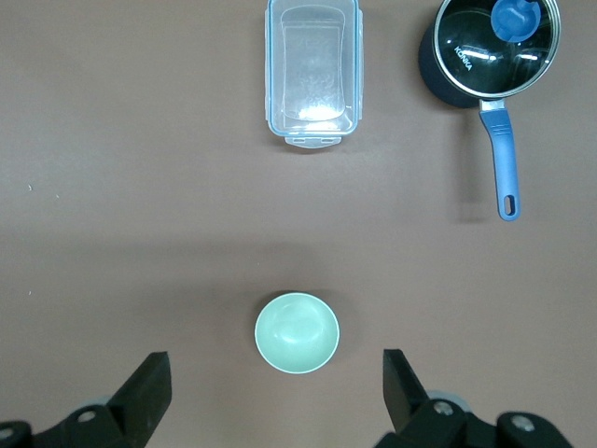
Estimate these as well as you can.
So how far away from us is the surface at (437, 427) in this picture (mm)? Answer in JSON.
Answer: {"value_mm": 96}
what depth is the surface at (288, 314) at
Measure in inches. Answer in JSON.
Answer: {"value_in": 24.4}
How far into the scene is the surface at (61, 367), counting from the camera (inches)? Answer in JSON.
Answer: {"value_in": 25.2}
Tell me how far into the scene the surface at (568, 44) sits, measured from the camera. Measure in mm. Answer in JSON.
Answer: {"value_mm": 568}
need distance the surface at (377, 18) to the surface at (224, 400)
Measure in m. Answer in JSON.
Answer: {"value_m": 0.698}
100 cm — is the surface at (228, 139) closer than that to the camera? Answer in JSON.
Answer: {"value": true}
